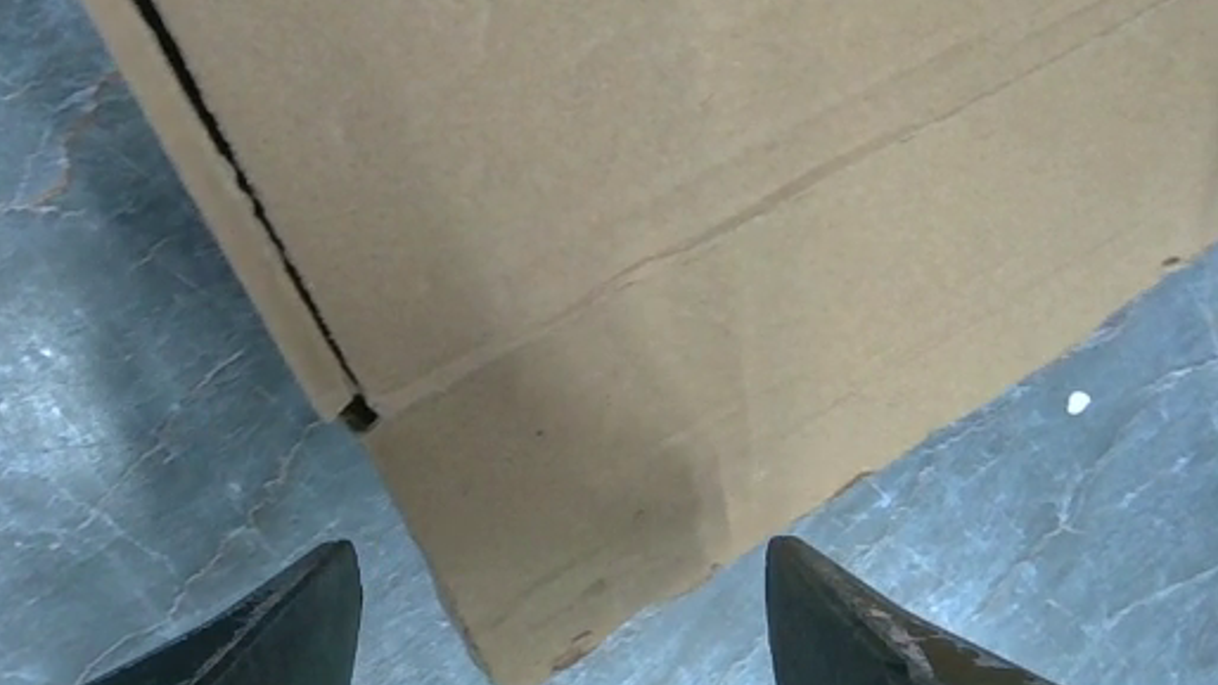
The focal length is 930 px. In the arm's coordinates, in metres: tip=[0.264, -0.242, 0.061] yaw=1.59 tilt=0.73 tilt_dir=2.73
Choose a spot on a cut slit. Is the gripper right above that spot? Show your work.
Cut slit: pixel (219, 152)
Spot straight below the gripper: (549, 558)
Offset right in the image ≈ -0.046 m
Offset up in the image ≈ 0.060 m
Image right, in the arm's axes = (cos(yaw), sin(yaw)) = (cos(1.59), sin(1.59)) = (-0.019, 1.000)
Image up, in the arm's axes = (-sin(yaw), cos(yaw)) = (-1.000, -0.019)
Move = offset right × image right + offset up × image up = -0.046 × (-0.019, 1.000) + 0.060 × (-1.000, -0.019) = (-0.059, -0.047) m
Goal = tip + move = (0.264, -0.242) + (-0.059, -0.047) = (0.205, -0.289) m
Length of the move = √((-0.059)² + (-0.047)²) = 0.075 m
Lined up (within 0.02 m)? 0.075 ≥ 0.02, so no
